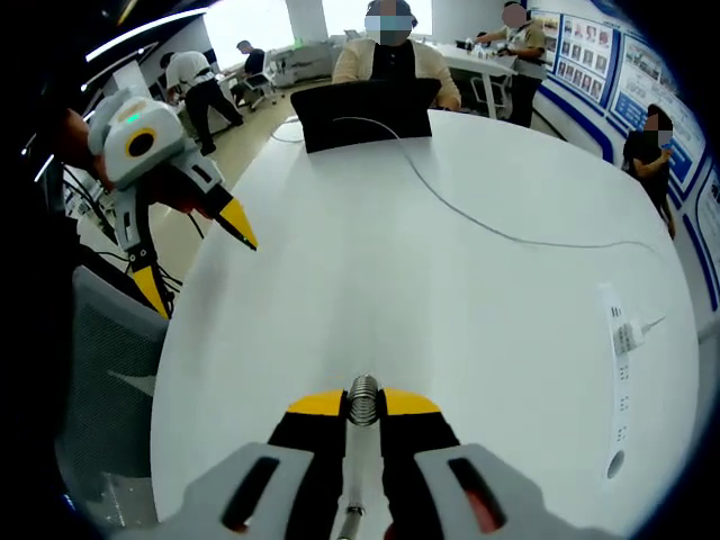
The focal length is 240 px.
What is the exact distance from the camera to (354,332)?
0.211m

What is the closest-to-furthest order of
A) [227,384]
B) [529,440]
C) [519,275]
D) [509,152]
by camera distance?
1. [529,440]
2. [227,384]
3. [519,275]
4. [509,152]

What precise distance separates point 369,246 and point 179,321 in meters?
0.258

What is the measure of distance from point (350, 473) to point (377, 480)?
0.024 metres

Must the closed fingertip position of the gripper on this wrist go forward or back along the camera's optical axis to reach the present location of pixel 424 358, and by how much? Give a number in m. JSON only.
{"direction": "forward", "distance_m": 0.068}

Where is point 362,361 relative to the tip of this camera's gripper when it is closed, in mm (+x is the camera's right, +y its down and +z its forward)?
(-6, 10, 72)

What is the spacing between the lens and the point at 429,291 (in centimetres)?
22.3

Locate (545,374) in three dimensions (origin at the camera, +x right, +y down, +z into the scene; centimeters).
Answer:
(17.6, 9.3, 16.8)

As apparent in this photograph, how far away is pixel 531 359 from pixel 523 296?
0.067m

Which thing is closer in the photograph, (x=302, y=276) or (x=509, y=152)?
(x=302, y=276)

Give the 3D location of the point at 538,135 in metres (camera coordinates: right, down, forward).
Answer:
(0.424, -0.351, 0.381)

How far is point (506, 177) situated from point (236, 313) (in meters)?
0.420

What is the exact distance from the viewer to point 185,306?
24.1cm

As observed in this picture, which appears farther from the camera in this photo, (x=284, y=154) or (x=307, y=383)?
(x=284, y=154)

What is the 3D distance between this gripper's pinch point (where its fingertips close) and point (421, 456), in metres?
0.074

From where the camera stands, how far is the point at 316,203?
0.299 meters

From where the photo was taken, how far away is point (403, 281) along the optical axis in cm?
23.1

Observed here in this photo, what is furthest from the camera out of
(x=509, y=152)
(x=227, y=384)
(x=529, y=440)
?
(x=509, y=152)

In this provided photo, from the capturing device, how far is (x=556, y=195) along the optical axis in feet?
0.914

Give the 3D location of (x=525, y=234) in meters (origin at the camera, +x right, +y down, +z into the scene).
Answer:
(0.203, -0.056, 0.246)

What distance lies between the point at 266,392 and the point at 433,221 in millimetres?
256

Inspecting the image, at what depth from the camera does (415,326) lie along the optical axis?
0.683ft

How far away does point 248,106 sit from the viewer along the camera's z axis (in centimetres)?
273.1

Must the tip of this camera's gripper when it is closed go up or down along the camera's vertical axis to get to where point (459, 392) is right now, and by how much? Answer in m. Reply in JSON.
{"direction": "down", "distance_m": 0.035}

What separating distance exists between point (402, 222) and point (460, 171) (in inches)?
5.69

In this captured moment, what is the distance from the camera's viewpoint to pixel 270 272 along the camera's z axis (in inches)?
9.89

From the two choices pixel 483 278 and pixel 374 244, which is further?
pixel 374 244
